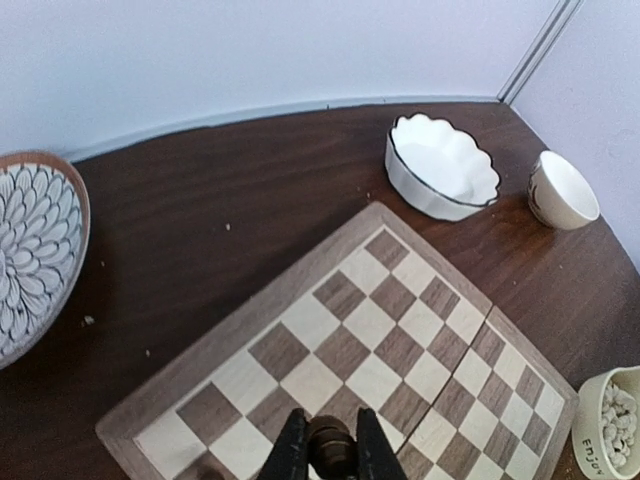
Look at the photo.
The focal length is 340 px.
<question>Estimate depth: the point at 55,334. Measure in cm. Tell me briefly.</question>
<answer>Maybe 18.9cm.</answer>
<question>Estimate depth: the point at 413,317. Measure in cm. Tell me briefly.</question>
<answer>Maybe 24.8cm.</answer>
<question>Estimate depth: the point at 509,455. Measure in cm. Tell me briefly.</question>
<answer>Maybe 20.4cm.</answer>
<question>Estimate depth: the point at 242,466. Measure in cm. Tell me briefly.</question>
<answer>Maybe 16.6cm.</answer>
